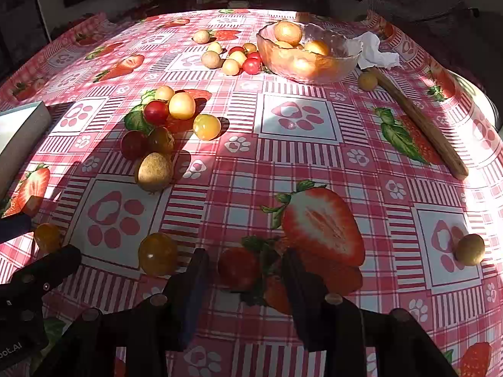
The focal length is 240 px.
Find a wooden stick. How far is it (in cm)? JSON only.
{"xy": [429, 129], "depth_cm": 18.5}
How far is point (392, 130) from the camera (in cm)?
19.1
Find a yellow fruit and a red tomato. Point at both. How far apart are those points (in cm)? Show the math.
Yellow fruit: pixel (181, 105), depth ≈ 18.2 cm
Red tomato: pixel (238, 269), depth ≈ 11.2 cm
Gap in the image plane ≈ 12.3 cm
Depth gap = 18.2 − 11.2 = 7.0 cm
Straight-line distance = √(gap in the image plane² + depth gap²) = √(12.3² + 7.0²) = 14.2 cm
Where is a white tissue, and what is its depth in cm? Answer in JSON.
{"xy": [372, 57], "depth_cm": 25.8}
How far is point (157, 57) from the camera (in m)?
0.29
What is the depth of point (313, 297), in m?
0.08
